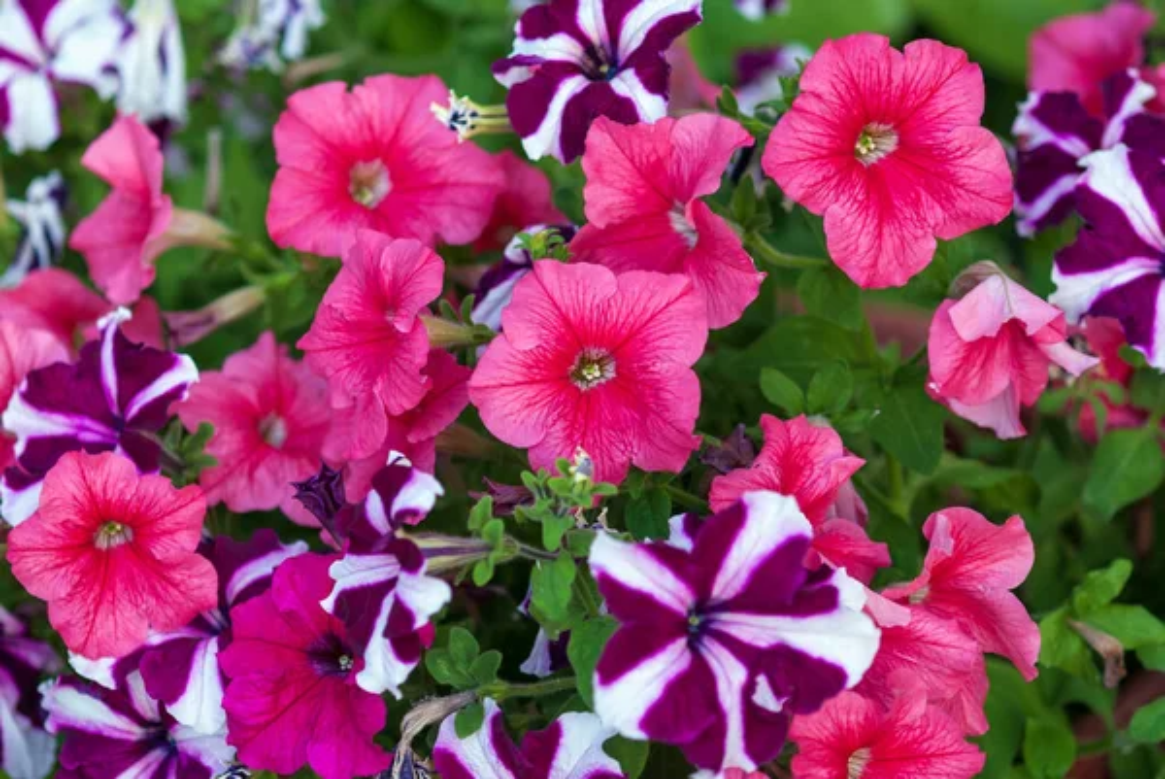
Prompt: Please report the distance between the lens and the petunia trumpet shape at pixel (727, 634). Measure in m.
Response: 0.530 metres

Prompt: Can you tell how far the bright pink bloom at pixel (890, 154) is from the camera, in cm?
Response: 59.7 centimetres

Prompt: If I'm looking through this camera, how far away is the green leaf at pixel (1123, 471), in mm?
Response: 680 millimetres

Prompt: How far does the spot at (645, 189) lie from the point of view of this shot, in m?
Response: 0.592 metres

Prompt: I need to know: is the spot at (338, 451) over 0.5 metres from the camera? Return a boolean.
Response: true

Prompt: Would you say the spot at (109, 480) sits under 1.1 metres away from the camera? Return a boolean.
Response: true

